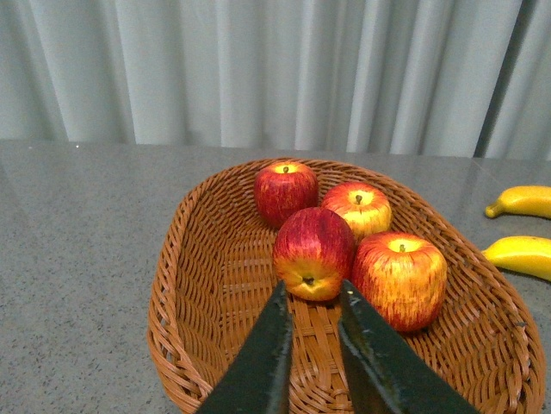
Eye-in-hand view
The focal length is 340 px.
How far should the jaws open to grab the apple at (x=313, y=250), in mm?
Roughly 63 mm.
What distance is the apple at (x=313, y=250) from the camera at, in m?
Roughly 0.26 m.
